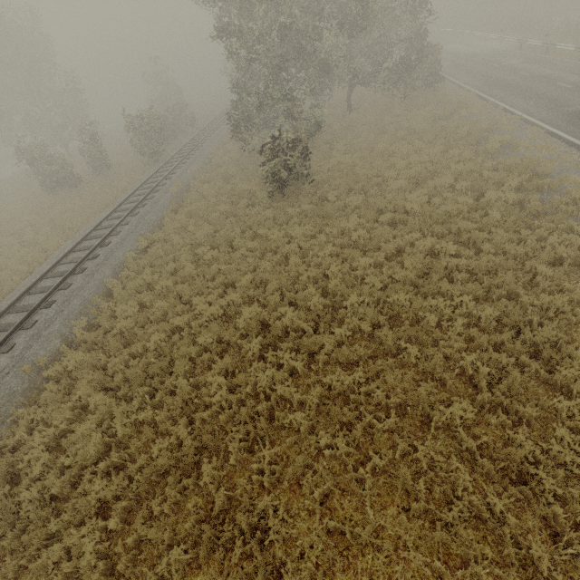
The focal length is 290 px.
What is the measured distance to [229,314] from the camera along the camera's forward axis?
31.2 feet

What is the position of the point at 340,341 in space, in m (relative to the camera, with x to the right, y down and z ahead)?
(1.34, 1.36, 7.72)

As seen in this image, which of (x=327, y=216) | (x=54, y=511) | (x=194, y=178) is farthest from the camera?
(x=194, y=178)

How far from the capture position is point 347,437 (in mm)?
5730

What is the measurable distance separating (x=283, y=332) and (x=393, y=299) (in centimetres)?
340

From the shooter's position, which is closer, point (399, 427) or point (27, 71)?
point (399, 427)

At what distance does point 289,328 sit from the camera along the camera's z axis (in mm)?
8203

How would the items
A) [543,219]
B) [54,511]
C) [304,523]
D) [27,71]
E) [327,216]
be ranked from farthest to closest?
[27,71], [327,216], [543,219], [54,511], [304,523]

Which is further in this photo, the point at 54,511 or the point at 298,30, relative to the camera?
the point at 298,30

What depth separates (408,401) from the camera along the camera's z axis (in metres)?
6.04

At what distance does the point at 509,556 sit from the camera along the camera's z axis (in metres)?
4.31

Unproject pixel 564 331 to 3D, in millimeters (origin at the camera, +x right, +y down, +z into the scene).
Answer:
(6097, 917, 6449)

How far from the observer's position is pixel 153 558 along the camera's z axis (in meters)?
5.25

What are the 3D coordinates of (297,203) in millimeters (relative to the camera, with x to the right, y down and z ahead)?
(372, -4183, 14016)

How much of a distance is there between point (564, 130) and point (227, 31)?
16.6m

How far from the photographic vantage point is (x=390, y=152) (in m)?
16.0

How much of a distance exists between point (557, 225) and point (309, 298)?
26.6 ft

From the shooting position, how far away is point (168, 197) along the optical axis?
1806 centimetres

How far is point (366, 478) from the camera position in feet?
17.4

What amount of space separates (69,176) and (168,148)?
29.0ft

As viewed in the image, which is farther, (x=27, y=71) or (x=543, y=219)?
(x=27, y=71)

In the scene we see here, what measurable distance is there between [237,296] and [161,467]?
4970 mm
